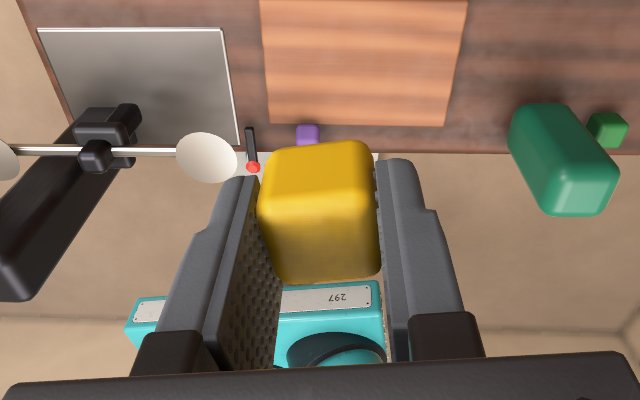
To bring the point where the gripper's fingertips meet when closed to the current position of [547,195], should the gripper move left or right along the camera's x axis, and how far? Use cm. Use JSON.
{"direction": "right", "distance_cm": 22.7}

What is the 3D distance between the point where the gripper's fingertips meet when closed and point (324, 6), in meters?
0.390

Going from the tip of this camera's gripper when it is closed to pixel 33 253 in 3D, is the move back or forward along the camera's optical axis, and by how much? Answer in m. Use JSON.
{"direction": "forward", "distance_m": 0.258}

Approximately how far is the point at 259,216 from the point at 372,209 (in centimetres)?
2.8

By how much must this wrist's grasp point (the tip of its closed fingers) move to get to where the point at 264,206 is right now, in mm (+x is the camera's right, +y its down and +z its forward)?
(-16, -4, -21)

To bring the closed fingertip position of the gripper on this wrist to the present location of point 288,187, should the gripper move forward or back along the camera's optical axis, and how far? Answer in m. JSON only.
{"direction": "back", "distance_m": 0.019}

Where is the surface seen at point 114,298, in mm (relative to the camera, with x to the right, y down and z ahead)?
(-984, 472, 2107)

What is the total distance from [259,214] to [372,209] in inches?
1.12

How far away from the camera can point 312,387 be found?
0.064m

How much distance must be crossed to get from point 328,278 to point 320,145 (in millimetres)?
38

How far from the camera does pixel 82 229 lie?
1.817 meters

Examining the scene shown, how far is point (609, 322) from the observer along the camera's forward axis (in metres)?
2.065

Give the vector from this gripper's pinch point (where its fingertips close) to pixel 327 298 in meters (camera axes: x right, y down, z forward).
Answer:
(0.012, 0.171, 0.656)

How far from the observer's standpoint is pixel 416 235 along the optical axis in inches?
3.62

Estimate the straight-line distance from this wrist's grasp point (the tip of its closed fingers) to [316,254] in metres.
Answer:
0.018

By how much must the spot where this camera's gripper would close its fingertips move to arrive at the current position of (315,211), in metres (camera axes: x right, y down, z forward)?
(-0.003, -0.002, -0.023)

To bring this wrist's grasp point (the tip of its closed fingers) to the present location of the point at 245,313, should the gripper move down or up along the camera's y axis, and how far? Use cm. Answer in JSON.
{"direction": "down", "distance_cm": 2.0}

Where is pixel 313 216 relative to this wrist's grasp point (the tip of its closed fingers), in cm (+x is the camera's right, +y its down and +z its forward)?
(-0.3, -0.1, -2.3)

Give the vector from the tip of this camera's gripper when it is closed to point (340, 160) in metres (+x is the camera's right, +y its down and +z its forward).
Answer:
(0.004, -0.016, -0.013)

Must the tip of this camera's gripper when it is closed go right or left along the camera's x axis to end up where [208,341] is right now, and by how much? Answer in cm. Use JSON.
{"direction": "left", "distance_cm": 2.2}
